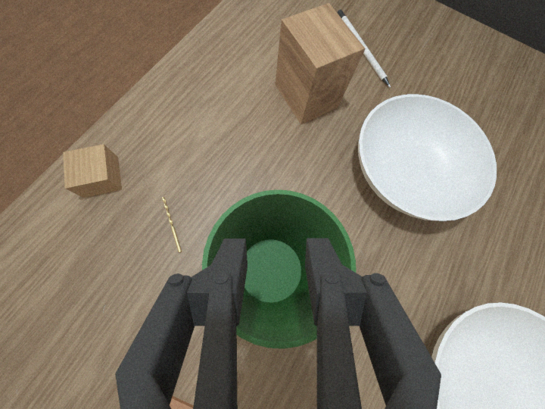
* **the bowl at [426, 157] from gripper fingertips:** 10 inches.
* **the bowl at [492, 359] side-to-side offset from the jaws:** Right: 8 inches.
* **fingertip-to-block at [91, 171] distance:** 8 inches.
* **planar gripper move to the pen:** Right: 5 inches, then up: 4 inches.
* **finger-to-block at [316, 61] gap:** 7 inches.
